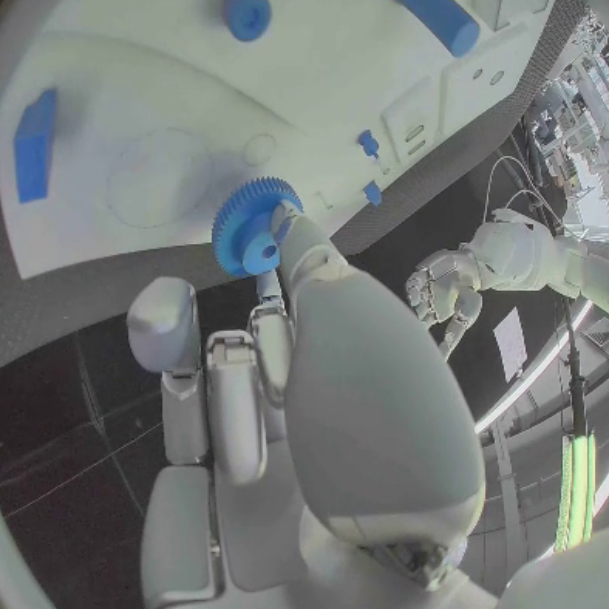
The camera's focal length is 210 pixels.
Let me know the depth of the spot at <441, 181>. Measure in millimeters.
It's 448 mm away.
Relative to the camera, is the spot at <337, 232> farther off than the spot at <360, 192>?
Yes
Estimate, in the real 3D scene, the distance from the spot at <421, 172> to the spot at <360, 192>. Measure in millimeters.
Straight line: 156 mm.
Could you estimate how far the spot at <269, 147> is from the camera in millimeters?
Roughly 128 mm from the viewpoint.
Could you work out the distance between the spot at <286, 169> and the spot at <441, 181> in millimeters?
About 510 mm, straight-line.
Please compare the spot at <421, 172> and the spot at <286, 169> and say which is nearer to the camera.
That's the spot at <286, 169>.
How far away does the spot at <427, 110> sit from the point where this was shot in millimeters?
Estimated at 149 mm.
